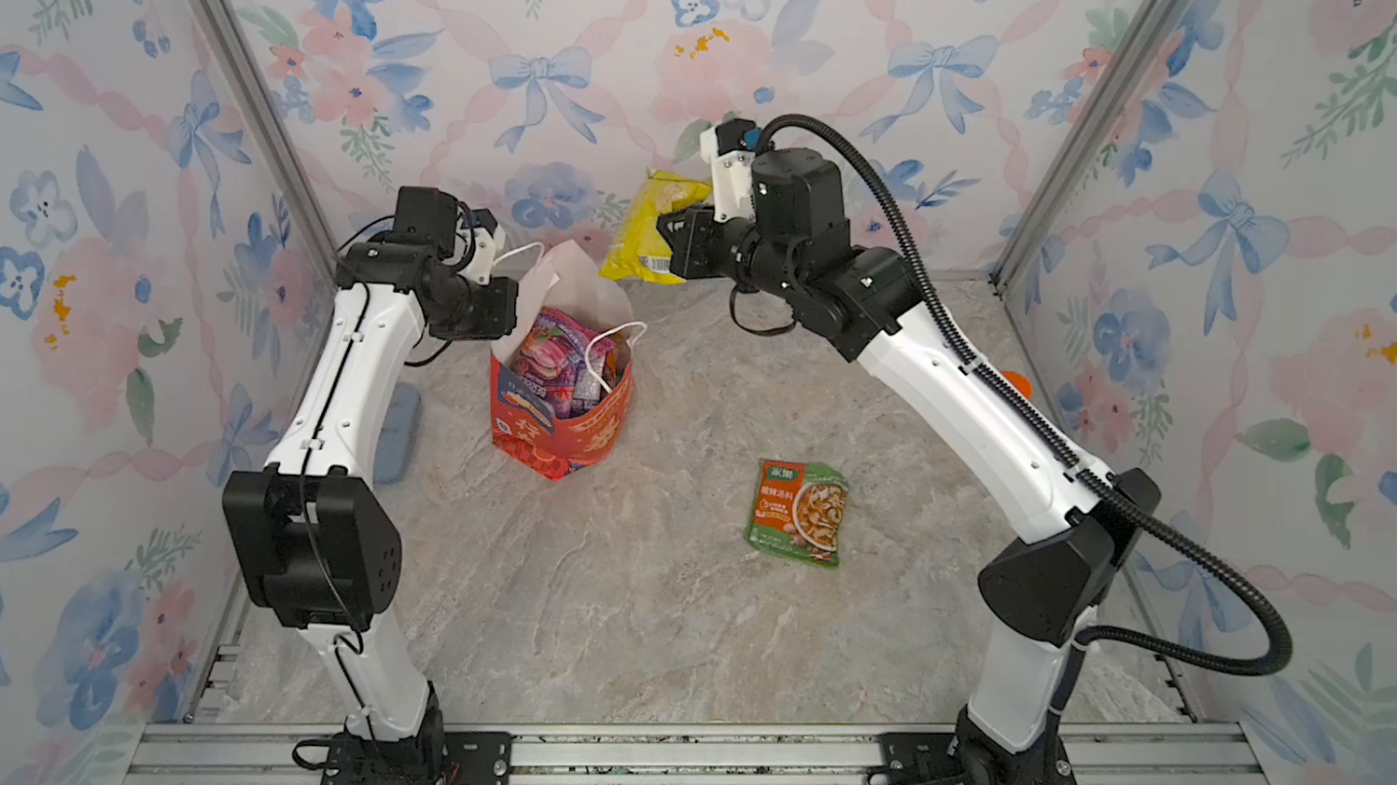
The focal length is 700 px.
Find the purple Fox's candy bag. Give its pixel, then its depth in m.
(566, 362), 0.852 m
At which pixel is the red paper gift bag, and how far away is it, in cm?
(562, 384), 84.4 cm
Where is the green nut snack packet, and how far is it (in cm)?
(800, 509), 94.2 cm
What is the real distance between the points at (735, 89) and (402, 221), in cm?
56.5
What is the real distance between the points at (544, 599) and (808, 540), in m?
0.349
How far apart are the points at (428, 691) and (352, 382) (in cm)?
34.3
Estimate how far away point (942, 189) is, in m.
1.136
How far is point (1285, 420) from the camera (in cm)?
72.7
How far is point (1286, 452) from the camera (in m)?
0.725
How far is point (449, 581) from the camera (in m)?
0.890
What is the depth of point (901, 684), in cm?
81.5
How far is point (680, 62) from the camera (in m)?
0.975
